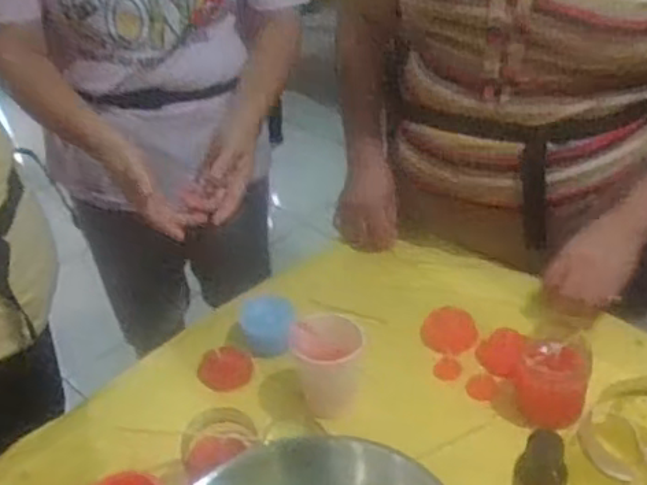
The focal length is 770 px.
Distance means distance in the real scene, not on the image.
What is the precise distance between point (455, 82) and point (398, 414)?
368 mm

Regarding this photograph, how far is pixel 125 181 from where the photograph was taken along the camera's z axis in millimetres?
850

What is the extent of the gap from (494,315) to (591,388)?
0.151 m

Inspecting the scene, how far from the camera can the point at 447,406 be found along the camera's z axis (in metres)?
0.793

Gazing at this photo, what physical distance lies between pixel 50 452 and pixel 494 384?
0.457 metres

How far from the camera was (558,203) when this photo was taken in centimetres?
85.7

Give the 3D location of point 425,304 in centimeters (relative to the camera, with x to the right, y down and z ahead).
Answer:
(11.7, 7.1, 88.5)

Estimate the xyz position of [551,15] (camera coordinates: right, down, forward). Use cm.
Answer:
(23.4, -23.2, 78.8)

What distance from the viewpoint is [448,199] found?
0.936 meters

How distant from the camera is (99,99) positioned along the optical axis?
987 millimetres

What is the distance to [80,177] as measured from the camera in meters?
1.080

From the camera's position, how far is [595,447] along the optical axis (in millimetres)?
724

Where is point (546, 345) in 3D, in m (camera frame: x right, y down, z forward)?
(0.212, 0.099, 0.733)

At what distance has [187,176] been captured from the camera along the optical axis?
42.00 inches

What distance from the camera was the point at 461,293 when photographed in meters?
0.897

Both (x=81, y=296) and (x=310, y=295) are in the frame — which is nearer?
(x=310, y=295)

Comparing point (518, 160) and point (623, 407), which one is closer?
point (623, 407)

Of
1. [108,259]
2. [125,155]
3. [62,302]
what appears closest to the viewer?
[125,155]

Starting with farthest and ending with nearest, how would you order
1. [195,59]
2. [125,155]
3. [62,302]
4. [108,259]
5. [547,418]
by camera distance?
[62,302]
[108,259]
[195,59]
[125,155]
[547,418]

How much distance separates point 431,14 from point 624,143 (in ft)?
0.852

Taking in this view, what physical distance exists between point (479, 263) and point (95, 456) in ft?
1.578

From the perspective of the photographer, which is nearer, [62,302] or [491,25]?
[491,25]

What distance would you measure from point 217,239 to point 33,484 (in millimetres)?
602
